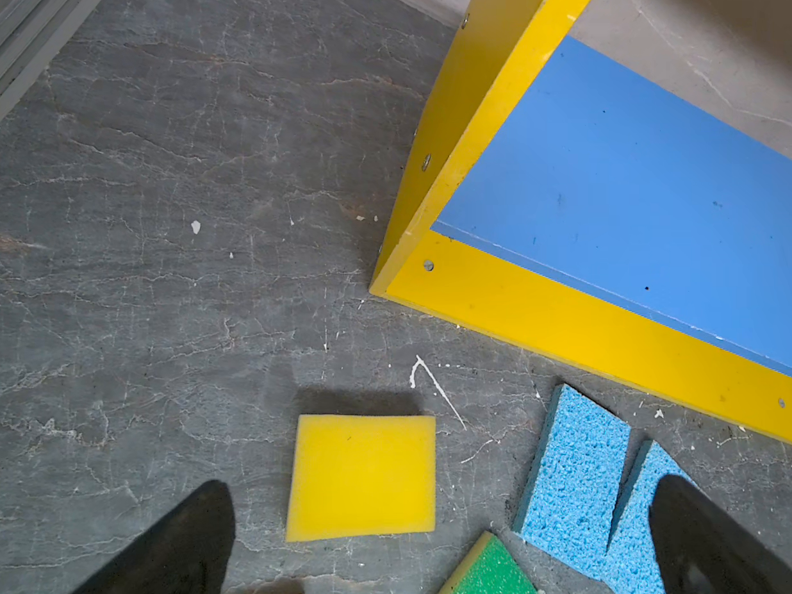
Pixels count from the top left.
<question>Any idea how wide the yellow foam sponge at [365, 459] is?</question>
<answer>0.097 meters</answer>
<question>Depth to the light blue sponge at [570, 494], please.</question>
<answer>0.356 meters</answer>
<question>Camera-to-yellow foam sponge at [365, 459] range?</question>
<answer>0.297 meters</answer>
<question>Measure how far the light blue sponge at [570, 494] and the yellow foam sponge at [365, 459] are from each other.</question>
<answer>0.178 meters</answer>
